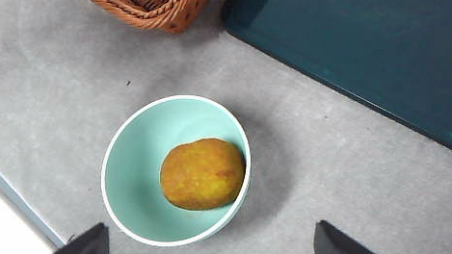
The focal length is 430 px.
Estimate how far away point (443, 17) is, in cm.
36.6
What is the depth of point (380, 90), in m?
0.36
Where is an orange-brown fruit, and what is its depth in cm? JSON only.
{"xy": [203, 175], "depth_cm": 32.6}
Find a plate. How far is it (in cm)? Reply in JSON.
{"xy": [376, 18], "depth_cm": 38.3}
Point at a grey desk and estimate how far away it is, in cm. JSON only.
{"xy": [38, 56], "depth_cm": 48.7}
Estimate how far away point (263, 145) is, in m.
0.37
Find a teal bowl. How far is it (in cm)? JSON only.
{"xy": [123, 183], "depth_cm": 35.7}
